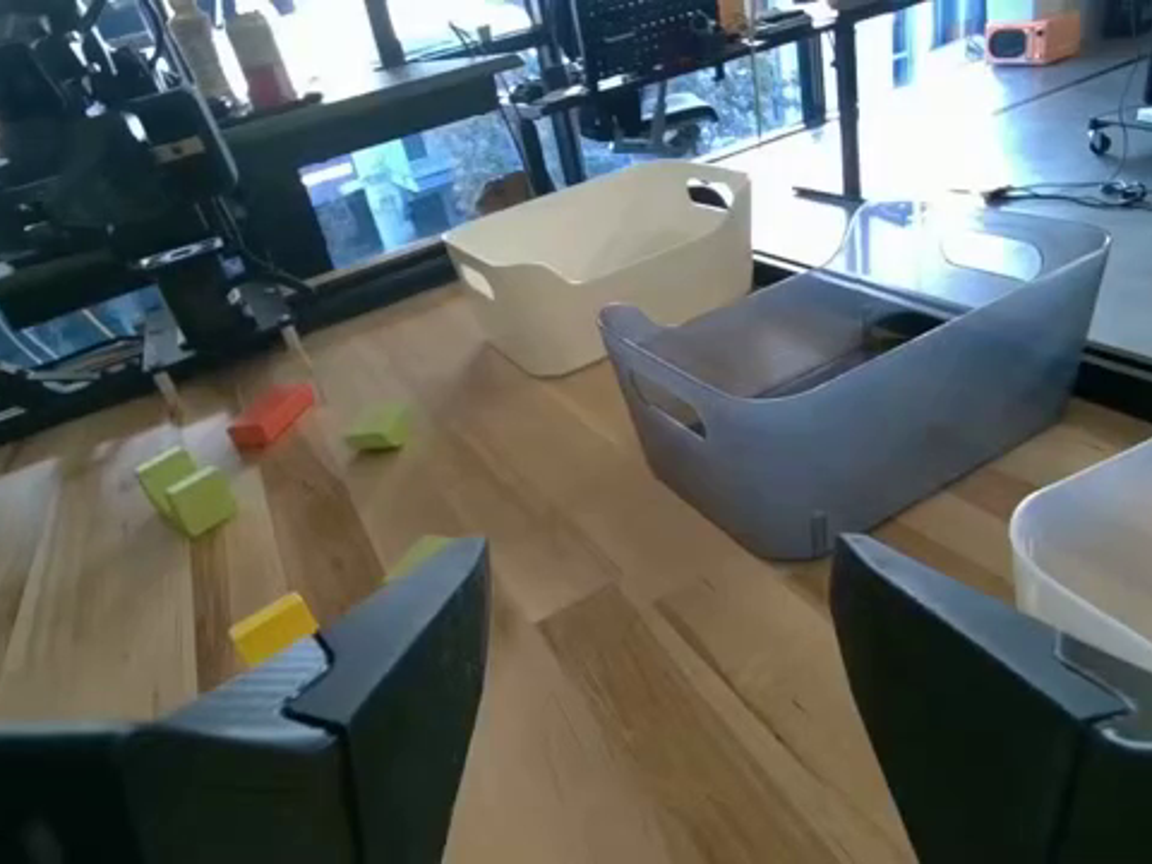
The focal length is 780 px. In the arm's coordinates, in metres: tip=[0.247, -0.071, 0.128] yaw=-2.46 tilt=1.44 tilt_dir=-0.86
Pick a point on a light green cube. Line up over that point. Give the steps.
Light green cube: at (380, 430)
Going straight down, the gripper lands: below the picture
Offset right in the picture ~ -0.171 m
Offset up in the picture ~ 0.320 m
Picture right, in the arm's axes = (cos(yaw), sin(yaw)) = (cos(-2.46), sin(-2.46)) = (-0.777, -0.630)
Picture up, in the arm's axes = (-sin(yaw), cos(yaw)) = (0.630, -0.777)
Move = offset right * picture right + offset up * picture up = -0.171 * (-0.777, -0.630) + 0.320 * (0.630, -0.777) = (0.334, -0.141) m
New position = tip + move = (0.247, -0.071) + (0.334, -0.141) = (0.581, -0.212) m
Length of the move = sqrt(0.334**2 + (-0.141)**2) = 0.363 m
Already lined up (within 0.02 m)? 0.363 >= 0.02, so no
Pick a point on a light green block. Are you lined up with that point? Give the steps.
Light green block: at (205, 507)
Going straight down, the gripper lands: below the picture
Offset right in the picture ~ -0.264 m
Offset up in the picture ~ 0.273 m
Picture right, in the arm's axes = (cos(yaw), sin(yaw)) = (cos(-2.46), sin(-2.46)) = (-0.777, -0.630)
Picture up, in the arm's axes = (-sin(yaw), cos(yaw)) = (0.630, -0.777)
Move = offset right * picture right + offset up * picture up = -0.264 * (-0.777, -0.630) + 0.273 * (0.630, -0.777) = (0.377, -0.046) m
New position = tip + move = (0.247, -0.071) + (0.377, -0.046) = (0.624, -0.117) m
Length of the move = sqrt(0.377**2 + (-0.046)**2) = 0.380 m
Lined up (within 0.02 m)? 0.380 >= 0.02, so no
